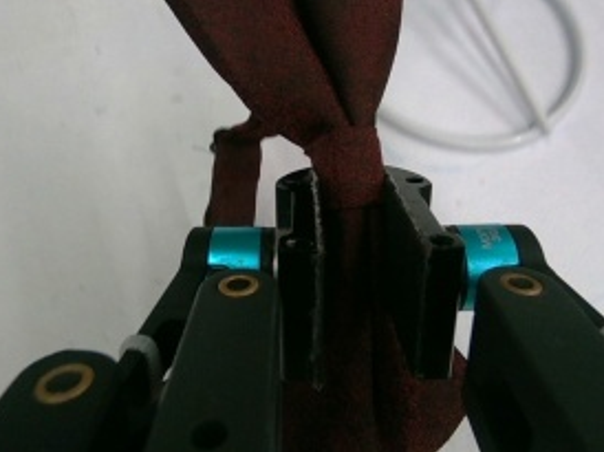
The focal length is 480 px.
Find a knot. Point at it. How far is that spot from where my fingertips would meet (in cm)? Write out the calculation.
Where the fingertips would meet: at (337, 228), depth ≈ 11.2 cm
Knot: at (342, 153), depth ≈ 9.8 cm
Forward = object depth − fingertip depth = 9.8 − 11.2 = -1.4 cm
Right of the fingertips ≈ 0.0 cm
Down from the fingertips ≈ -1.6 cm
Distance = √(forward² + right² + down²) = √((-1.4)² + 0.0² + (-1.6)²) = 2.1 cm
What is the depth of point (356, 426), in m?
0.096
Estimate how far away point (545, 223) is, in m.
0.207
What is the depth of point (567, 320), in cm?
6.0
